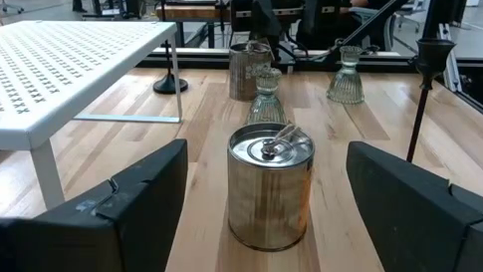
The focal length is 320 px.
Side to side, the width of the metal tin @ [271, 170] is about 72 millimetres.
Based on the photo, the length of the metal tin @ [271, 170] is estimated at 112 millimetres.
